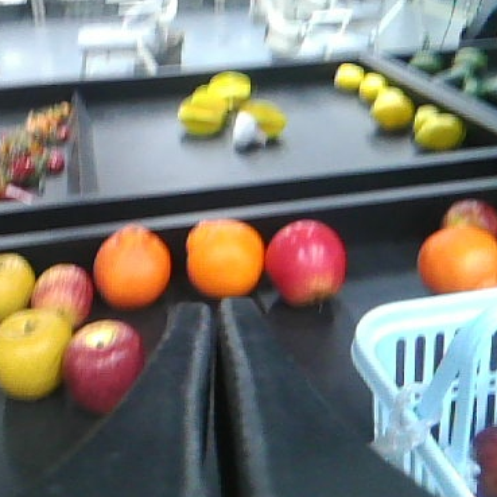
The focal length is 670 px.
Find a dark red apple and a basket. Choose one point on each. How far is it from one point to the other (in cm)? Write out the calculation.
Dark red apple: at (104, 354), depth ≈ 60.3 cm
Basket: at (454, 365), depth ≈ 36.1 cm
Offset in the image plane ≈ 23.4 cm
Depth offset = 60.3 - 36.1 = 24.2 cm
Straight-line distance = √(offset in the image plane² + depth offset²) = √(23.4² + 24.2²) = 33.7 cm
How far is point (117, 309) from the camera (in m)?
0.786
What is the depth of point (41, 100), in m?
1.506
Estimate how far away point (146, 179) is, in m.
1.140
